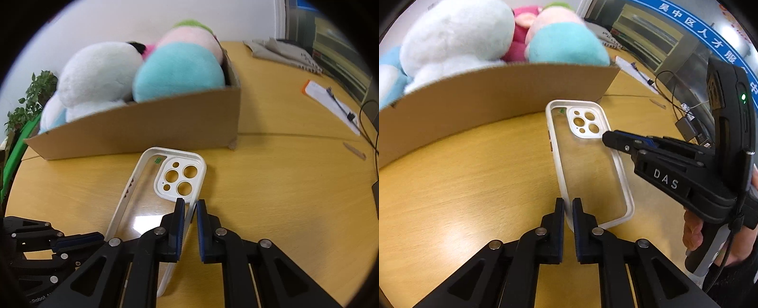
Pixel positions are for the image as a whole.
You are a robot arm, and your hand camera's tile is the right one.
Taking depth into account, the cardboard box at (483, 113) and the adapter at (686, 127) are 0.47 m apart.
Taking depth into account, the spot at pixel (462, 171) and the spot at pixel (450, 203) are 0.04 m apart.
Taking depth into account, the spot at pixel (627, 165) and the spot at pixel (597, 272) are 0.15 m apart.
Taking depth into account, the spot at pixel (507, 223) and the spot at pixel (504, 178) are 0.05 m apart.
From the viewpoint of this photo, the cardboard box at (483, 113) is 0.14 m away.
